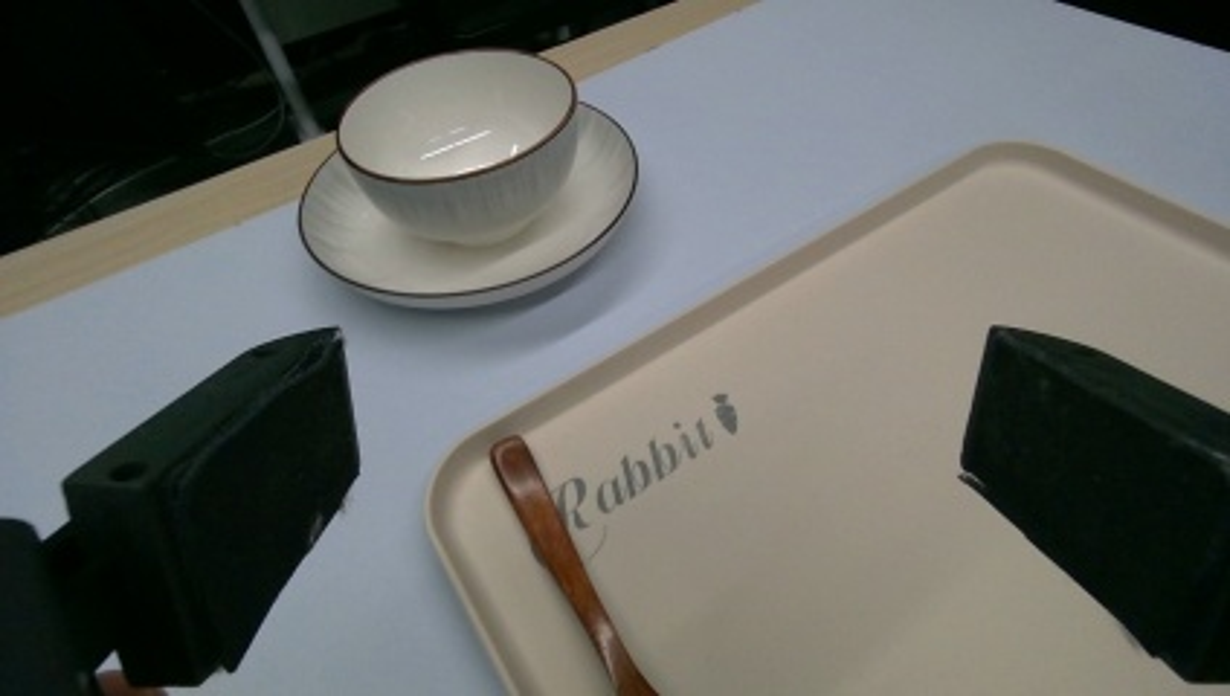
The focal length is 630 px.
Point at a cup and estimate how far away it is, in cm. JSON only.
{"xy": [459, 126], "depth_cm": 34.1}
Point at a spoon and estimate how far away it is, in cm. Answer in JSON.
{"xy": [514, 462], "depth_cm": 24.9}
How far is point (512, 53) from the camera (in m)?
0.327
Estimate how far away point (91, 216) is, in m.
1.420
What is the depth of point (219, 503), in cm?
6.3
